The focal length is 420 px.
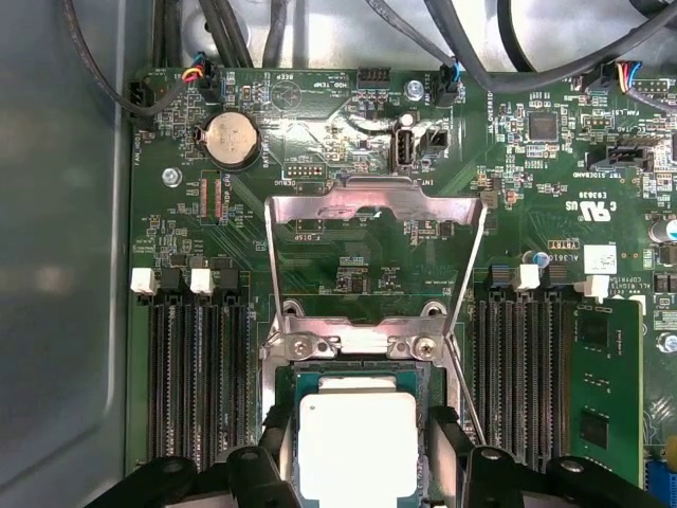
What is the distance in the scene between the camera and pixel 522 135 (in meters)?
0.166

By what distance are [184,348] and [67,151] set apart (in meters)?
0.078

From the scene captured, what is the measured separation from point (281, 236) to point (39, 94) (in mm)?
86

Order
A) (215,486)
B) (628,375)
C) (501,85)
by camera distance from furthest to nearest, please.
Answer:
(501,85) > (628,375) > (215,486)

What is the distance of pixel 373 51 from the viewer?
0.589ft

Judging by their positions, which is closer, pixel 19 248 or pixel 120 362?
pixel 19 248

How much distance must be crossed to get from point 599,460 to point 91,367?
6.94 inches

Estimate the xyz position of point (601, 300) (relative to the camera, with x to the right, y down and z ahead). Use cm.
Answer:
(9.1, 1.4, 14.3)

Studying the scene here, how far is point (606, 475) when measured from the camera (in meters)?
0.099

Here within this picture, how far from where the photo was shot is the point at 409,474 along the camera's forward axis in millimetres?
155

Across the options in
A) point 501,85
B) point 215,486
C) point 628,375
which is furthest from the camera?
point 501,85

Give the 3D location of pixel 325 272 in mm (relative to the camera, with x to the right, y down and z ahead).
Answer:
(-4, 5, 163)

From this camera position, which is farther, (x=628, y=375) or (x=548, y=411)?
(x=548, y=411)

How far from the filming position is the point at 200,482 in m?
0.102

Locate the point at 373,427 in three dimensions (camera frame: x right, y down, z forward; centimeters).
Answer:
(1.4, 6.1, 15.2)

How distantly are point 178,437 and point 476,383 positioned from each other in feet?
0.379

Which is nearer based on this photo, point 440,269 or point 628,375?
point 628,375

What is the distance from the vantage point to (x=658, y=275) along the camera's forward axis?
0.536 ft

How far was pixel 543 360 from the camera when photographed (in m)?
0.158

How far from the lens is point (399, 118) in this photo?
0.157m

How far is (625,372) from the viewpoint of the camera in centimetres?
13.3

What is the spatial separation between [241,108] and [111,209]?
0.205 feet
